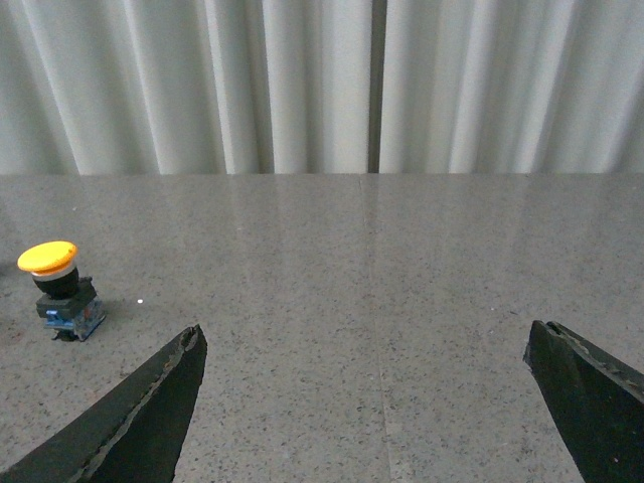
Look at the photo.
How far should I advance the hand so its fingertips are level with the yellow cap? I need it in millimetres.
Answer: about 178 millimetres
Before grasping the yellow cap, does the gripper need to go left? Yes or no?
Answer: yes
